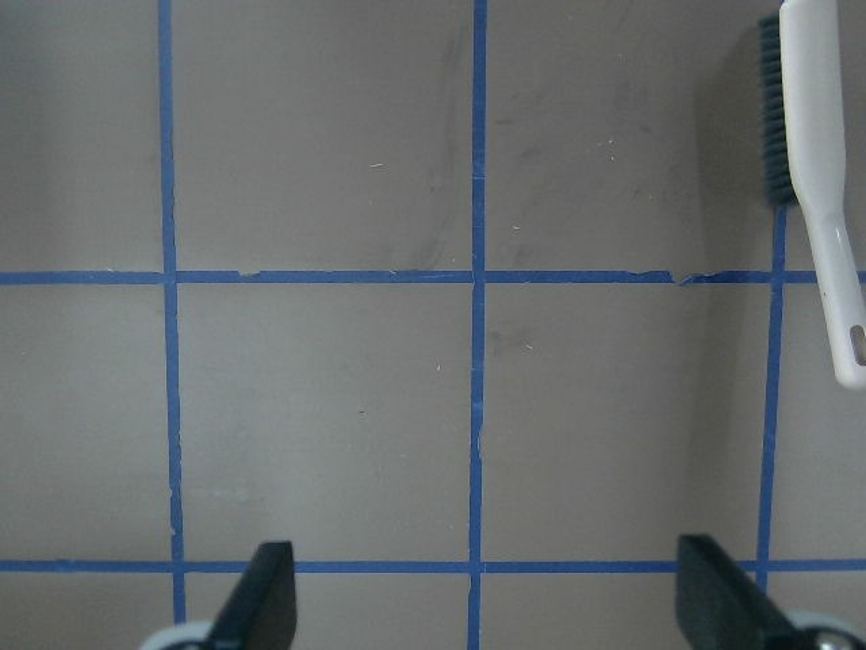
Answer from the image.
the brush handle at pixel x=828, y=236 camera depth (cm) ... 43.6
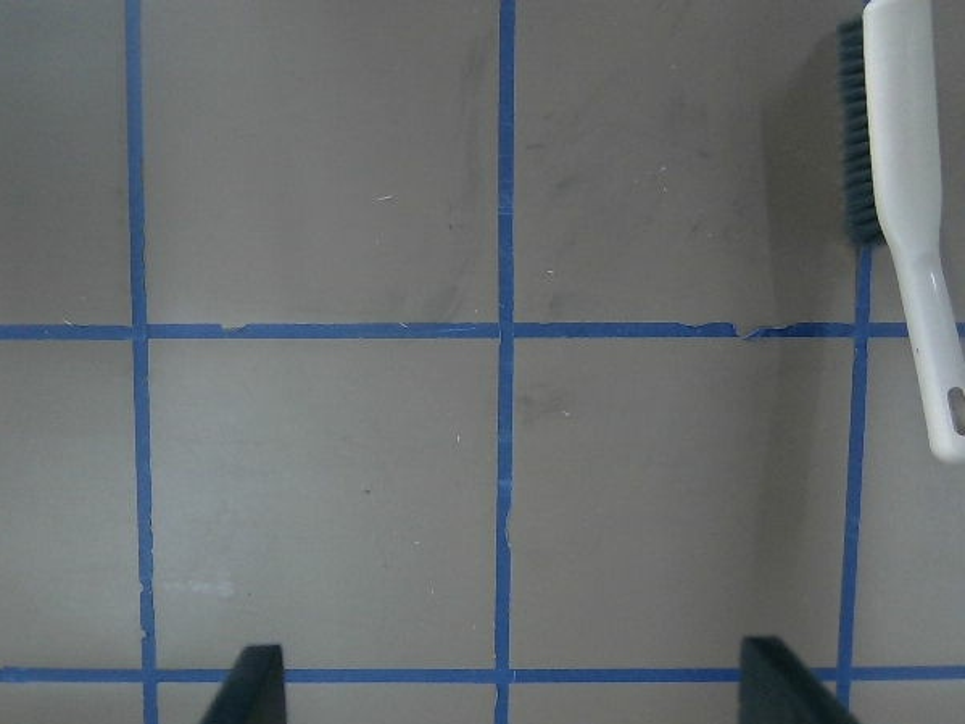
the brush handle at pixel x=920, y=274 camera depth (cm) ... 43.6
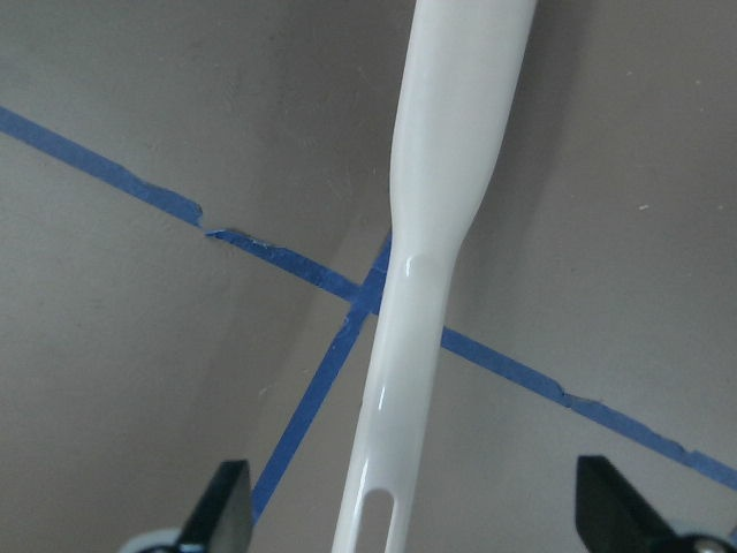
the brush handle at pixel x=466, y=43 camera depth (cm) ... 17.2
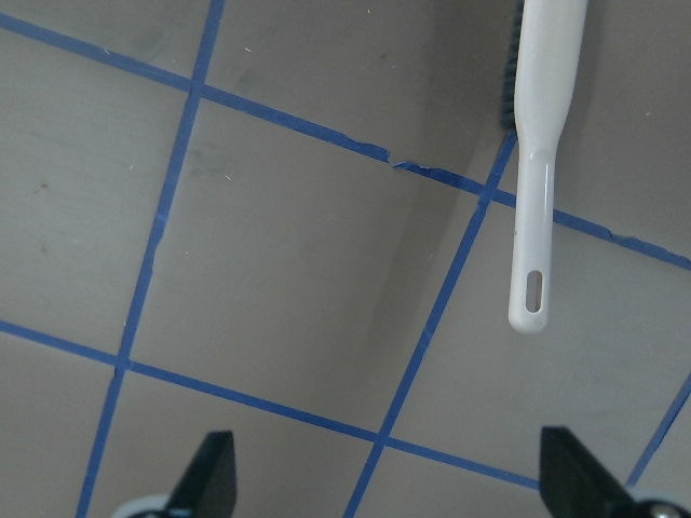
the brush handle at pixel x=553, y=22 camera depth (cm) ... 31.2
